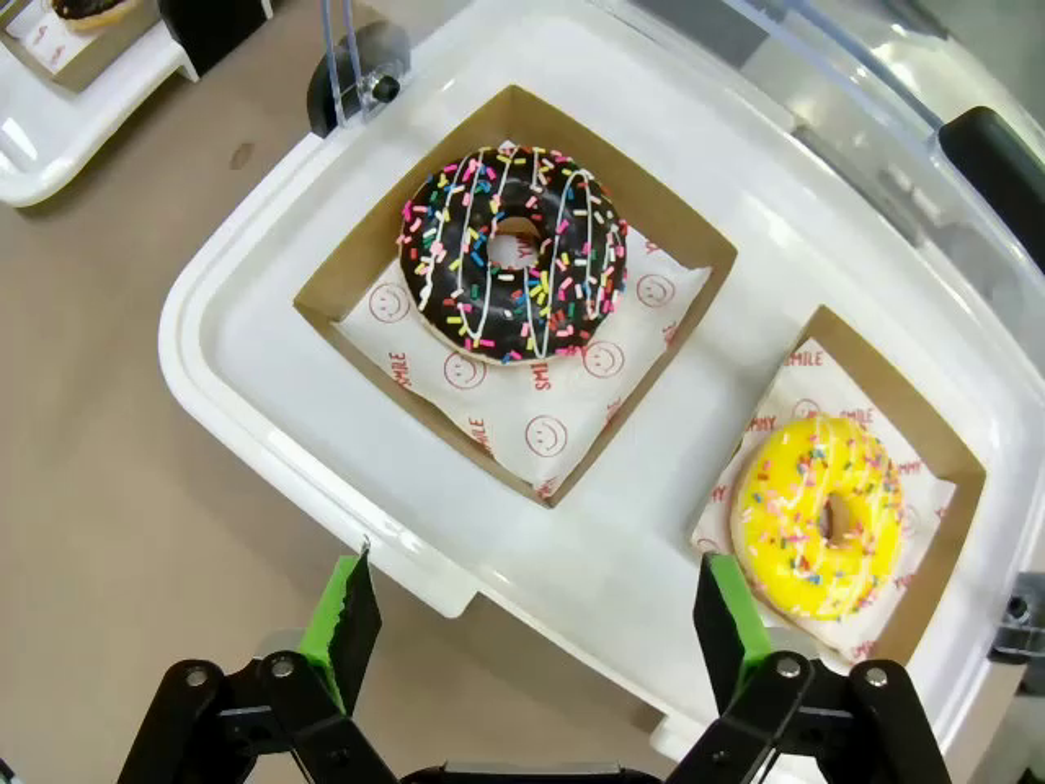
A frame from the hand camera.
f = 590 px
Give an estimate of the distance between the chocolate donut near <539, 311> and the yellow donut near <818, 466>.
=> Straight-line distance, the chocolate donut near <539, 311> to the yellow donut near <818, 466>: 13.2 centimeters.
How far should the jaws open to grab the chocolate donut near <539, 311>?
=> The breadth of the chocolate donut near <539, 311> is about 9.0 centimeters.
